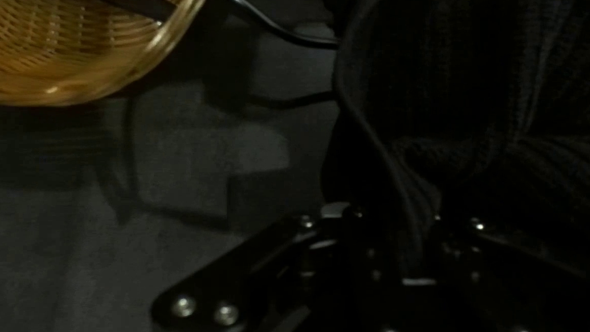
the point at column 9, row 166 camera distance ... 23.8 cm
distance between the point at column 305, row 32 and the point at column 126, row 212 ... 14.4 cm
camera range to the point at column 305, row 32 ... 19.9 cm
line length the point at column 323, row 44 to the point at column 9, row 166 ... 20.9 cm
